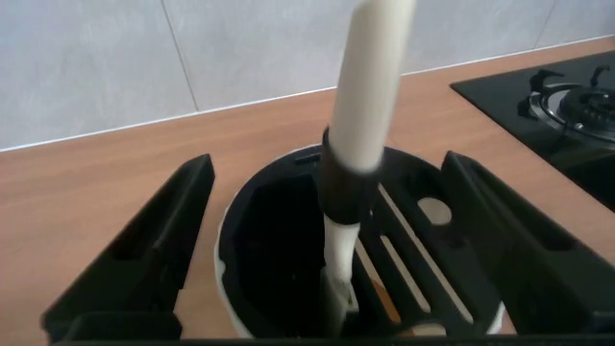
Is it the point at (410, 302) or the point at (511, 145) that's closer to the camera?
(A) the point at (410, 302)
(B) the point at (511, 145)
A
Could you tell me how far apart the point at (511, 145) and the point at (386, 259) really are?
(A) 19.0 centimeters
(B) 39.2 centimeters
B
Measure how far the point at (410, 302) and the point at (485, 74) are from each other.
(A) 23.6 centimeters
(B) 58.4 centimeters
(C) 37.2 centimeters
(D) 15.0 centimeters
B
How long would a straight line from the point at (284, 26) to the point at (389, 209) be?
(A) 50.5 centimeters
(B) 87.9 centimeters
A
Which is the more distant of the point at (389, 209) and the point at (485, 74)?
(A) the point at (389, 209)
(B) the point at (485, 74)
B
